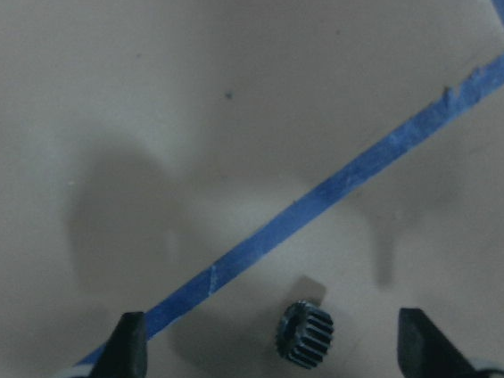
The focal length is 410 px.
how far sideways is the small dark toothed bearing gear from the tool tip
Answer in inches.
0.5 to the right
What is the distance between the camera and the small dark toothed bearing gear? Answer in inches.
6.0
